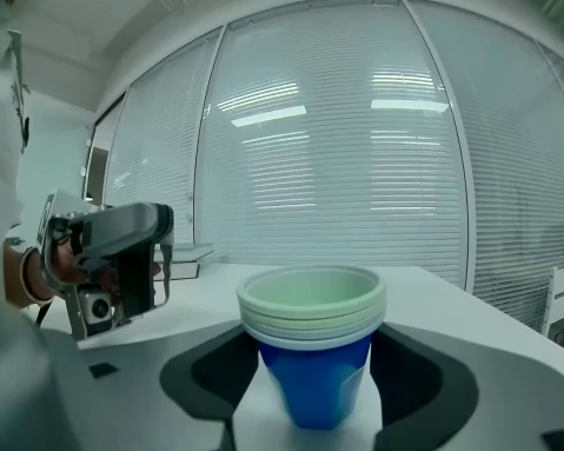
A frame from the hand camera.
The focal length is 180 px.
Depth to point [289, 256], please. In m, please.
0.631 m
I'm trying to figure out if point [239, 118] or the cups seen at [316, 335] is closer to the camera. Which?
the cups seen at [316, 335]
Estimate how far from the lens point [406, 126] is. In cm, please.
49.4 cm
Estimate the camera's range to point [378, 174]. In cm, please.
53.1 cm
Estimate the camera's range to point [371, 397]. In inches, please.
3.6 in
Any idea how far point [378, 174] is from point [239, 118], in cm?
61.7 cm
